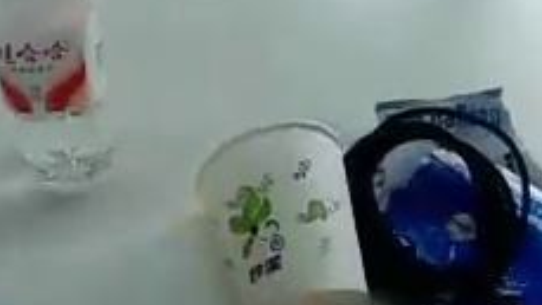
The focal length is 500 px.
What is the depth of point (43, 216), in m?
0.26
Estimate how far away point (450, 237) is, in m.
0.25
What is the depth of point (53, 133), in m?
0.24
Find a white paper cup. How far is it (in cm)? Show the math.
Location: (273, 187)
Opposite edges: (213, 240), (350, 216)
Apparent span = √((350 − 213)² + (240 − 216)²) = 139 px
Physical span ≈ 6.2 cm
Depth = focal length × physical span ÷ apparent span = 500 × 6.2 ÷ 139 = 22.3 cm
